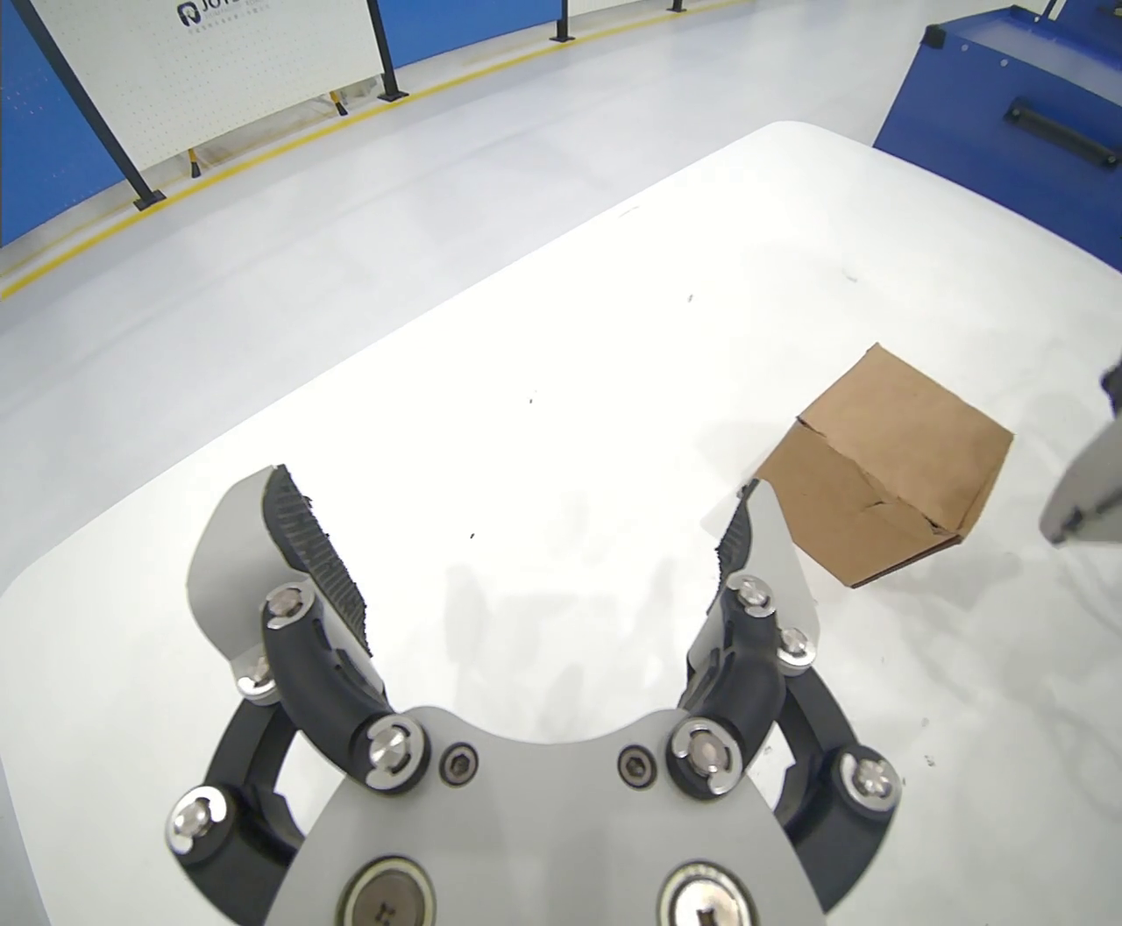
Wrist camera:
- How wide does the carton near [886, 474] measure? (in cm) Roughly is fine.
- Around 8 centimeters.
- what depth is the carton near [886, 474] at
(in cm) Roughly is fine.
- Around 18 centimeters.
